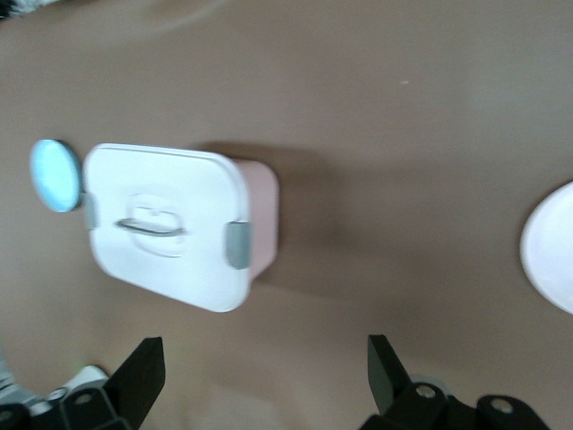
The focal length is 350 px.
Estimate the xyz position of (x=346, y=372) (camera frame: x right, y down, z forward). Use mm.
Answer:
(102, 277, 614)

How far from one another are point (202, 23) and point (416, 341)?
0.64 meters

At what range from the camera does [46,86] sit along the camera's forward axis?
2.765 ft

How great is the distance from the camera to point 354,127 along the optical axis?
1.692 feet

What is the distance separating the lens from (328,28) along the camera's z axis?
1.648 feet

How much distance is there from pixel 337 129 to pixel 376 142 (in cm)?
6.4

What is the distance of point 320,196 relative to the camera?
56.5 centimetres

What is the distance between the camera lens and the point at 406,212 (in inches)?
19.97

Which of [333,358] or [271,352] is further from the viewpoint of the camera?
[271,352]

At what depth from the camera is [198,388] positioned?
0.82 metres

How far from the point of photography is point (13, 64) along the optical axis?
0.89 metres

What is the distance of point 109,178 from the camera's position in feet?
1.84

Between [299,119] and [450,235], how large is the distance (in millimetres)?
286

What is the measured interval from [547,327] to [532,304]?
3.5cm

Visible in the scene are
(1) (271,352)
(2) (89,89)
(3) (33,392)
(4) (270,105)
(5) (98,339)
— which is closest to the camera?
(4) (270,105)

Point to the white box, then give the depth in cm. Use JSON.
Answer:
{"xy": [171, 225], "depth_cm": 52.3}

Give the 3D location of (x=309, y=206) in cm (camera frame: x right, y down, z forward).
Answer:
(3.4, -1.7, 57.9)

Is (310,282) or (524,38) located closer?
(524,38)
